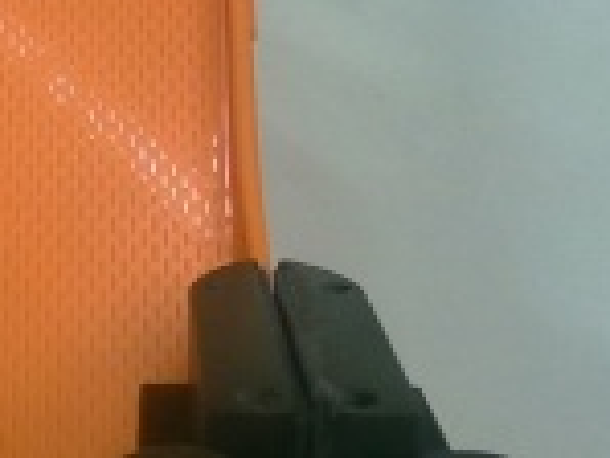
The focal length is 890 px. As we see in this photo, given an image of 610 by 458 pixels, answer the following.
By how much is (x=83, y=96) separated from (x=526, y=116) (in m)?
0.098

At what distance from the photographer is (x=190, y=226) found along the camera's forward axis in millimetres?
154

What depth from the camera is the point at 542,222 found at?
195 mm

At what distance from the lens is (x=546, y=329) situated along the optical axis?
0.607 feet

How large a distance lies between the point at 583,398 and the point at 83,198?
103 mm

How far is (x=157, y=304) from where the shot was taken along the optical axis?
0.475ft

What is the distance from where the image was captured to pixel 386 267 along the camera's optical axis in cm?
18.9

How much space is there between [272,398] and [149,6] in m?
0.113

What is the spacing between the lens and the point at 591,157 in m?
0.202

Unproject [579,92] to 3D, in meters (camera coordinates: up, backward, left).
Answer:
(0.030, -0.208, -0.059)

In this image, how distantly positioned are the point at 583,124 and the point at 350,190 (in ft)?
0.174

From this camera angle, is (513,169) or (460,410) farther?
(513,169)

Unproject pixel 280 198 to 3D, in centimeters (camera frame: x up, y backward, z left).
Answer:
(0.6, -19.5, 0.6)

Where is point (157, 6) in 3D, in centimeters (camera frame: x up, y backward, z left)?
(4.3, -17.3, 2.9)

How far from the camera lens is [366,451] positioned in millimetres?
78

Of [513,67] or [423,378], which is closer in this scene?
[423,378]

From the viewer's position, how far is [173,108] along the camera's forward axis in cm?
16.5

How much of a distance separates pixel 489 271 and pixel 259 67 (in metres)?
0.069

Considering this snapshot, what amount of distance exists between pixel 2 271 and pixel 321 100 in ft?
0.289

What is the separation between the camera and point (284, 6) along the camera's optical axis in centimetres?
21.6
